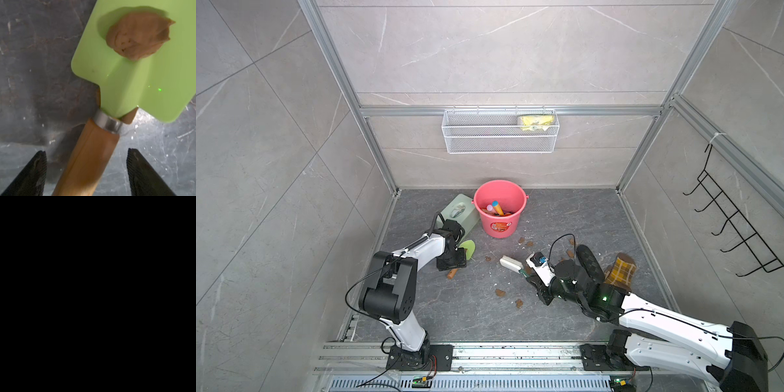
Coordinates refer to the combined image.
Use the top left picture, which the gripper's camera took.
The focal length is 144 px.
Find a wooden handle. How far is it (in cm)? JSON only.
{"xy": [89, 167], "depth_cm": 8.3}
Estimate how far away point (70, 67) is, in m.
0.088
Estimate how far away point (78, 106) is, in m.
0.097
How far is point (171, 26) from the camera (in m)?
0.082
